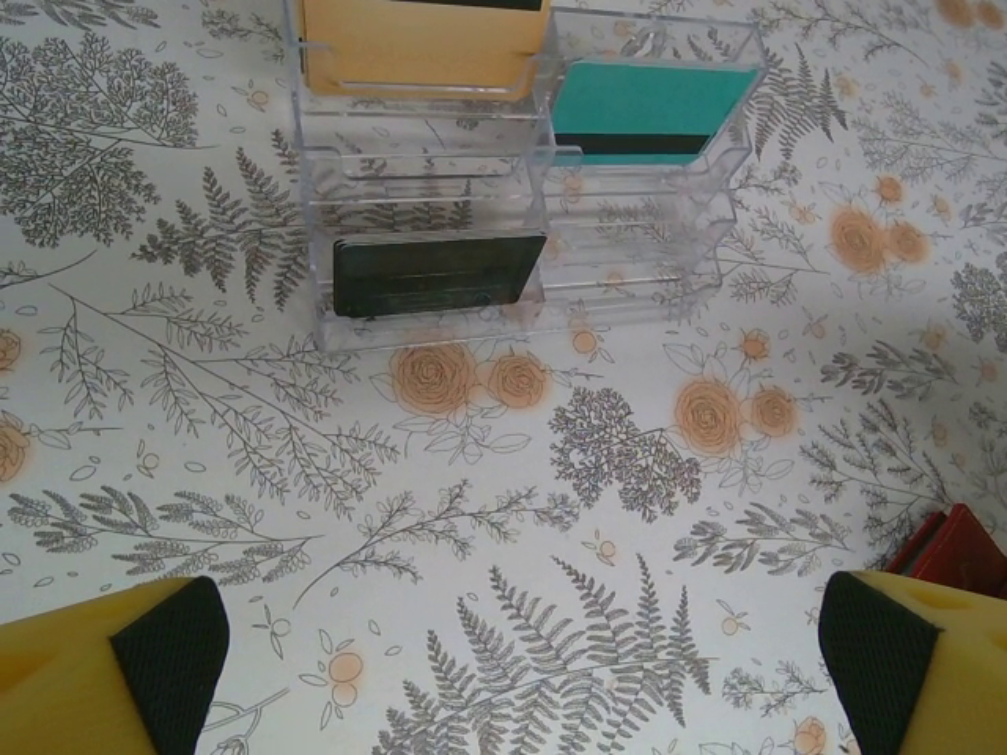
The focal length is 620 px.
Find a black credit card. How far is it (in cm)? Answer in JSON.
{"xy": [446, 274], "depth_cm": 26.4}
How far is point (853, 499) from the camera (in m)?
0.34
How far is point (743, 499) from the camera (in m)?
0.32
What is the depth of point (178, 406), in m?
0.25
